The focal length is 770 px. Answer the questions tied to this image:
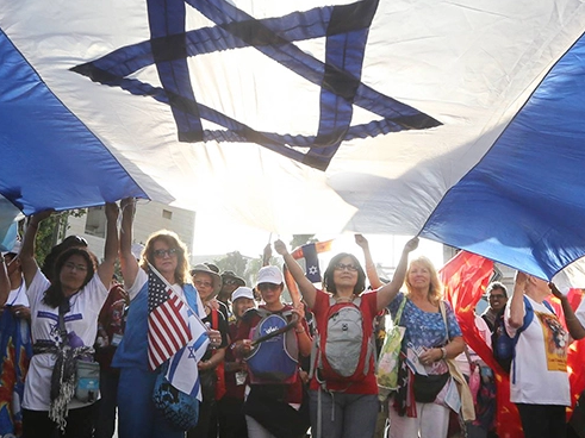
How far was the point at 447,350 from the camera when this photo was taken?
6.06 m

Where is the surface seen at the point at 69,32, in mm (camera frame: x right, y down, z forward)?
(-764, -642, 2591)

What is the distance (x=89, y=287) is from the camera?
17.6 feet

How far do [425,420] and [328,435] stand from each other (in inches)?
49.8

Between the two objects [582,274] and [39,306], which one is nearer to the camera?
[582,274]

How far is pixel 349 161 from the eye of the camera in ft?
10.6

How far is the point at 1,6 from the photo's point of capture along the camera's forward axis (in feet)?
8.28

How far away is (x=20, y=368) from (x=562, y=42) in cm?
447

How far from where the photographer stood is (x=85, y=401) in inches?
201

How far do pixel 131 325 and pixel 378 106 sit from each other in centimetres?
301

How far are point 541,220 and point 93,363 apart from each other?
121 inches

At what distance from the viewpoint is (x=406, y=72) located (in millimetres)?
2500

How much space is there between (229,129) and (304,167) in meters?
0.42

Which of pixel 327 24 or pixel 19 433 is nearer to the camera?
pixel 327 24

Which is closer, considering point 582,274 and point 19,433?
point 582,274

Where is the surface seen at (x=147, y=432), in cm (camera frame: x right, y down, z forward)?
(-94, 137, 504)

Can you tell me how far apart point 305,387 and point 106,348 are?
161 cm

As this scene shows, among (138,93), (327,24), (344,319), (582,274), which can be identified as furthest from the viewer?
(344,319)

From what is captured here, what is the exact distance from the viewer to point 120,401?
5.13 meters

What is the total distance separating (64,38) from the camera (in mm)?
2628

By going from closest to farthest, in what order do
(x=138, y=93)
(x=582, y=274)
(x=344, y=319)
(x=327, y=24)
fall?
(x=327, y=24), (x=138, y=93), (x=582, y=274), (x=344, y=319)

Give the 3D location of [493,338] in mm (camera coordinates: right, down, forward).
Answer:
(1875, 1102, 7217)

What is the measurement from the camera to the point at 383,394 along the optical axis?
6281 mm
